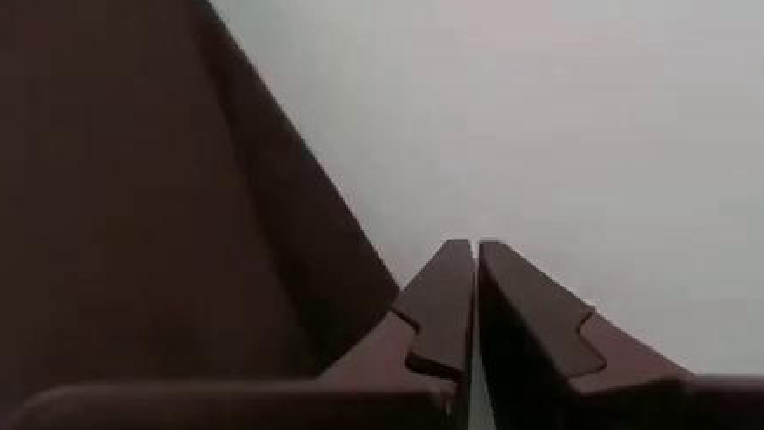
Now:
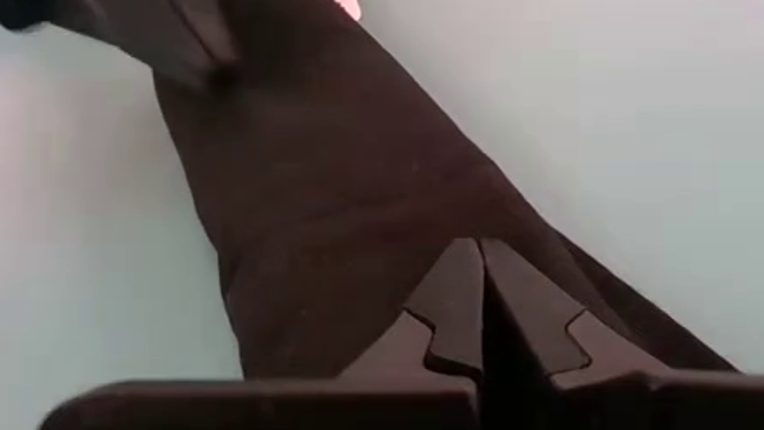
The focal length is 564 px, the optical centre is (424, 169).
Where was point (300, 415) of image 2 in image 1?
on the gripper
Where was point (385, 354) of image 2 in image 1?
on the gripper
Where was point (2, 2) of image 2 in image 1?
out of view
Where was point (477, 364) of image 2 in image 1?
on the gripper
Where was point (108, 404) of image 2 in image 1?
on the gripper
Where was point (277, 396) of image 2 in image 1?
on the gripper
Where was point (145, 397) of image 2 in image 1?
on the gripper
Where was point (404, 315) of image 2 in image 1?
on the gripper
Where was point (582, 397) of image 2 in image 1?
on the gripper
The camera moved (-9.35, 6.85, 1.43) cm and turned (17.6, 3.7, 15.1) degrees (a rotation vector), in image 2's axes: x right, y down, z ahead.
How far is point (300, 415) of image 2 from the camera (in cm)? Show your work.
In image 1: it moves with the camera, so can't triangulate
Estimated depth ≈ 3.4 cm
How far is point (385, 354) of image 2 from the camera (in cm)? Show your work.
In image 1: it moves with the camera, so can't triangulate
Estimated depth ≈ 6.3 cm
